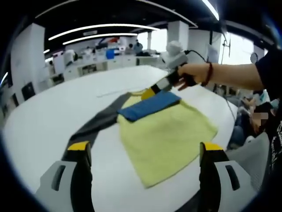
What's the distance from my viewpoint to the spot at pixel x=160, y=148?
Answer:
0.24 m
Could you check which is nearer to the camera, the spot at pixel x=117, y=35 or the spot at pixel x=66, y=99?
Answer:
The spot at pixel x=66, y=99
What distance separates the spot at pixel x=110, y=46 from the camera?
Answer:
4.92 m
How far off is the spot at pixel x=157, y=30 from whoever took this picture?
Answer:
4.52 m
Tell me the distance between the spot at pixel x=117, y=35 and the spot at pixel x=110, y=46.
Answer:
0.97 m
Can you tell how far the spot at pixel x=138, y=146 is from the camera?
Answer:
0.24 m
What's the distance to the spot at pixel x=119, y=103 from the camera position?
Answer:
0.41 m
